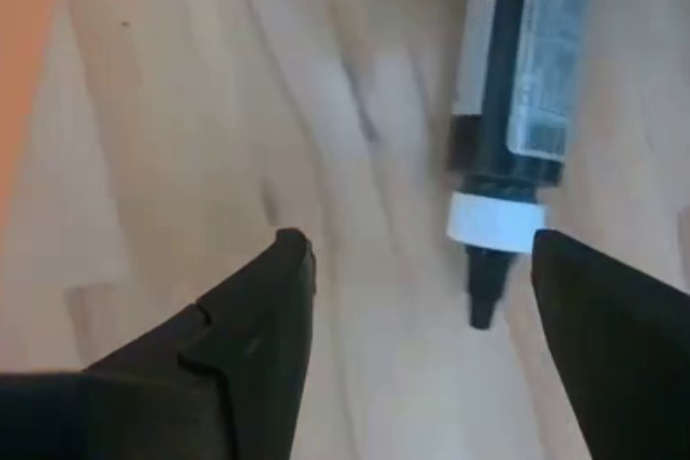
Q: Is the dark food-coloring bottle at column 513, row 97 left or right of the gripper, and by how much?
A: Right: 1.1 inches
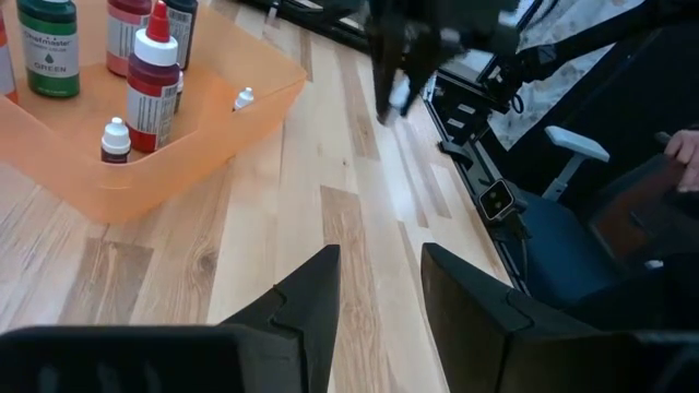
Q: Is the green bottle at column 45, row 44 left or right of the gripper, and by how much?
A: Left: 9.8 inches
